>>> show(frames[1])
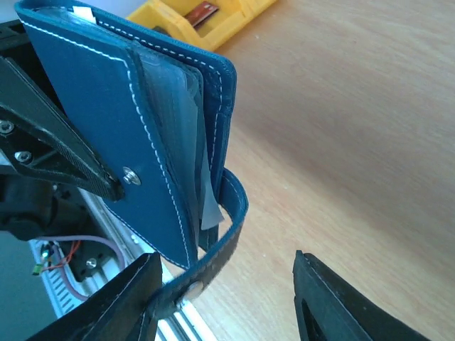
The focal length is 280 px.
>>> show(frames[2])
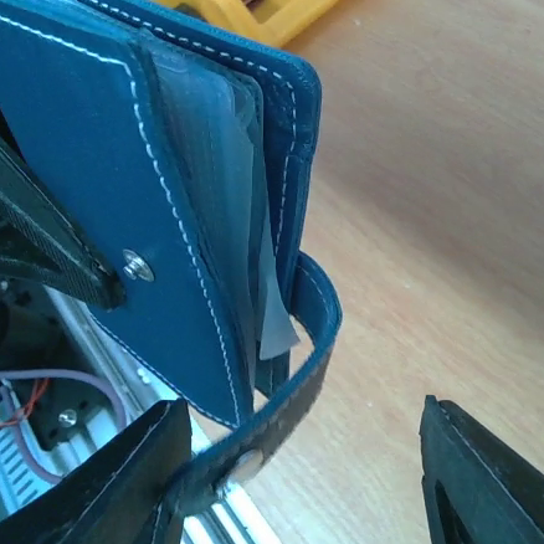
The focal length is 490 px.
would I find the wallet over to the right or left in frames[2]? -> left
